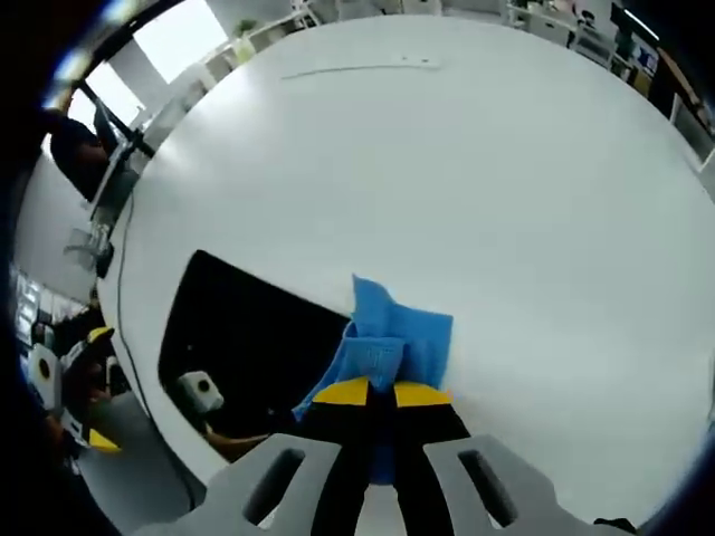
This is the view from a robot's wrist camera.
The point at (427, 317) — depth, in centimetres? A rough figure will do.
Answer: Around 11cm.
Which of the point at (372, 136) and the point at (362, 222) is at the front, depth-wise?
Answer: The point at (362, 222).
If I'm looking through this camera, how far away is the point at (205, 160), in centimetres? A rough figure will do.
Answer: Around 27cm.
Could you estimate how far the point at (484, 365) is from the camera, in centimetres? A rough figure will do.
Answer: Around 13cm.
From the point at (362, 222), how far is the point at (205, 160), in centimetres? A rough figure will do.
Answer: Around 30cm.
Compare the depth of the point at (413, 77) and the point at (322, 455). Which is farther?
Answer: The point at (413, 77).
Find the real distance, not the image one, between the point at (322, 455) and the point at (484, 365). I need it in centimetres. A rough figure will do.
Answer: Around 11cm.
